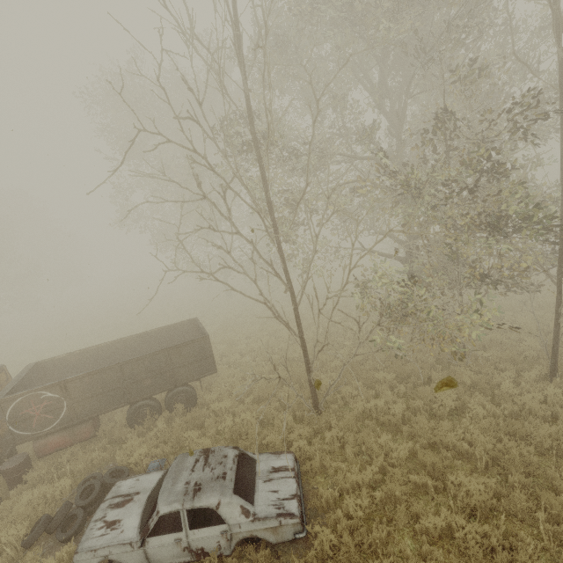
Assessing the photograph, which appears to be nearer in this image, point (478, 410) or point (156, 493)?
point (156, 493)

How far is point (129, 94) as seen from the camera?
17.6 m

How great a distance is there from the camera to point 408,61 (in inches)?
437

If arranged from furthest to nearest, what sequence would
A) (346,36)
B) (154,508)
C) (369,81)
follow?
(369,81) > (346,36) > (154,508)

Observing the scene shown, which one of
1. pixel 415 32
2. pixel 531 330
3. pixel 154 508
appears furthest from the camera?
pixel 531 330

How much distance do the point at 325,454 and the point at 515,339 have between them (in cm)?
889

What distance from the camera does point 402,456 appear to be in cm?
652

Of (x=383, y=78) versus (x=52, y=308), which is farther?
(x=52, y=308)

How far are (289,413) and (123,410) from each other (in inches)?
238

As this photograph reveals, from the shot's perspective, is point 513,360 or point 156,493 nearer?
point 156,493

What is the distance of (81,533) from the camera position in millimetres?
6297

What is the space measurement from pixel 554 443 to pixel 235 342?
12.2 m

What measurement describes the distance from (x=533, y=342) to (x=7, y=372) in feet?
59.8

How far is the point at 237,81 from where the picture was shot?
803 inches

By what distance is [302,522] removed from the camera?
5207 mm

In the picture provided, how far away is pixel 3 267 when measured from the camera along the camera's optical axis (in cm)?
2619

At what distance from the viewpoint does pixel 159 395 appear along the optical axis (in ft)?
36.2

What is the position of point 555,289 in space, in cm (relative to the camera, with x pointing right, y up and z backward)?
(1363, -42, -1400)

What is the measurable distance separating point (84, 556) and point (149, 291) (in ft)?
109

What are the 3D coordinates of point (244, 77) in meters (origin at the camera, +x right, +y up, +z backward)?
(-0.86, 4.77, -6.59)

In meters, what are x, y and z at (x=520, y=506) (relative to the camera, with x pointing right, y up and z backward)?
(4.35, -4.10, -5.13)

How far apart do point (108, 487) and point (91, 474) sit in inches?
46.3

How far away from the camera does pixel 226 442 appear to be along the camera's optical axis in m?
8.22
